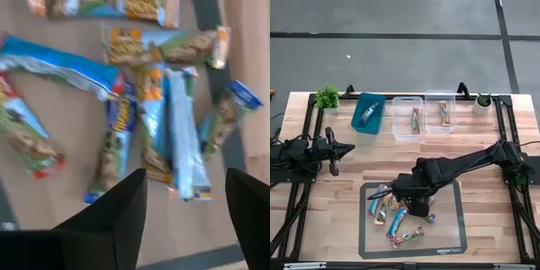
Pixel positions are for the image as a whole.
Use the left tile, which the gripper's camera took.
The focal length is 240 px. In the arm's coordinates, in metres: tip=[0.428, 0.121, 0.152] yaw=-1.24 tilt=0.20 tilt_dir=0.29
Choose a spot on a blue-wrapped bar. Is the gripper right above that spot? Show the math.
Blue-wrapped bar: pixel (183, 146)
Spot straight below the gripper: (172, 134)
Gap right in the image ≈ 0.011 m
Gap up in the image ≈ -0.011 m
Image right, in the arm's axes = (cos(yaw), sin(yaw)) = (cos(-1.24), sin(-1.24)) = (0.325, -0.946)
Image up, in the arm's axes = (-sin(yaw), cos(yaw)) = (0.946, 0.325)
Move = gap right * image right + gap up * image up = 0.011 * (0.325, -0.946) + (-0.011) * (0.946, 0.325) = (-0.007, -0.014) m
New position = tip + move = (0.428, 0.121) + (-0.007, -0.014) = (0.421, 0.107) m
Length of the move = sqrt((-0.007)^2 + (-0.014)^2) = 0.016 m
Lined up (within 0.02 m)? 0.016 < 0.02, so yes
